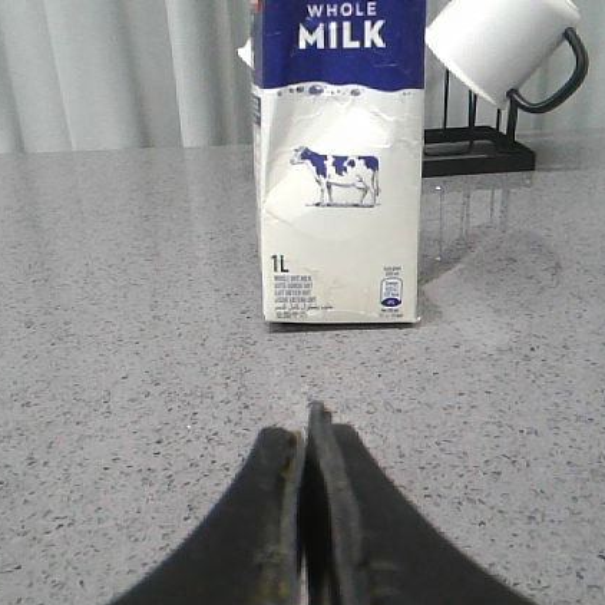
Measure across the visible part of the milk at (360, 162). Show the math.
Real size ≈ 7.2 cm
Endpoints: (255, 162), (420, 162)
Size in the image = 420 - 255 = 165 px
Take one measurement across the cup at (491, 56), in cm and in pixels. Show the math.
Real size ≈ 10.9 cm
Endpoints: (437, 56), (587, 56)
Size in the image = 587 - 437 = 150 px
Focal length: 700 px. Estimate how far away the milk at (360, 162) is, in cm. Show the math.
Distance from the camera = focal length · real size / size in the image = 700 · 7.2 / 165 = 30.5 cm
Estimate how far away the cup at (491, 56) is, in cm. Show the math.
Distance from the camera = focal length · real size / size in the image = 700 · 10.9 / 150 = 50.9 cm
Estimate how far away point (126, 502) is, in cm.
23.5
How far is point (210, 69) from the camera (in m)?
0.732
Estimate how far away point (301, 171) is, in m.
0.309
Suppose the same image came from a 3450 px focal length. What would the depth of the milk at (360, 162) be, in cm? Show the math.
Distance from the camera = focal length · real size / size in the image = 3450 · 7.2 / 165 = 150.5 cm
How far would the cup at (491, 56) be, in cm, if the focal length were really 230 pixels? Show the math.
Distance from the camera = focal length · real size / size in the image = 230 · 10.9 / 150 = 16.7 cm
